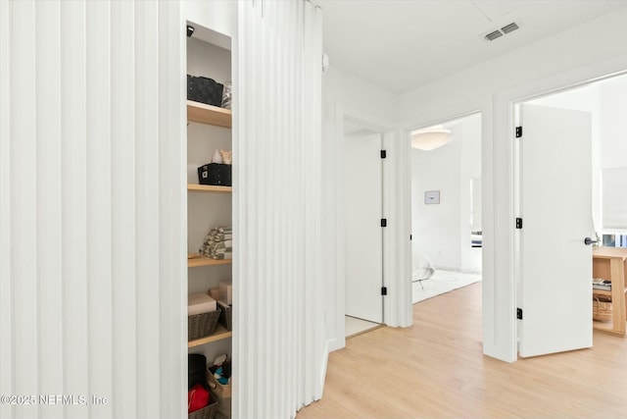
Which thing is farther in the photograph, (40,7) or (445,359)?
(445,359)

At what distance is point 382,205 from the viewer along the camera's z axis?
11.0 ft

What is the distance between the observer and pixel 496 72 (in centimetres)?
257

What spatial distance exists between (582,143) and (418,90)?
5.14 feet

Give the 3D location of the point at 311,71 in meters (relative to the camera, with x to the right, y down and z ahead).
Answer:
(-0.02, -0.88, 1.88)

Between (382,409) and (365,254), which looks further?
(365,254)

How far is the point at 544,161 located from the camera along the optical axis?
257 centimetres

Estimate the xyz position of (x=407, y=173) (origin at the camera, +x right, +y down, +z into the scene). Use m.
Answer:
(1.04, -0.40, 3.26)

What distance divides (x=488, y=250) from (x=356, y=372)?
154 centimetres

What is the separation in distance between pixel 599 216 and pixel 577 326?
2731 mm

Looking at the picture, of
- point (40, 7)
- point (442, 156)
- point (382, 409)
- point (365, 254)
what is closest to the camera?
point (40, 7)

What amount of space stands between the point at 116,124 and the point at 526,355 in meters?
3.27

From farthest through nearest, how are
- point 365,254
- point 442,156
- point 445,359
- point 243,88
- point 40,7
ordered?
point 442,156
point 365,254
point 445,359
point 243,88
point 40,7

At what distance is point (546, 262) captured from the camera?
2570mm

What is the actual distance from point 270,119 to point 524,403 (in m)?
2.31

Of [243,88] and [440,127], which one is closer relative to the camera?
[243,88]

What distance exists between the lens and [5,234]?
0.87 m

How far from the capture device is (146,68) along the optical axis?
112cm

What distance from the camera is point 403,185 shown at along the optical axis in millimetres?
3258

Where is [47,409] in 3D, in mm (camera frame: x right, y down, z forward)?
(-840, 631, 930)

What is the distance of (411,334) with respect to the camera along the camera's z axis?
3.02 meters

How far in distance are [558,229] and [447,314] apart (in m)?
1.58

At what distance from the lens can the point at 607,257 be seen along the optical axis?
10.1ft
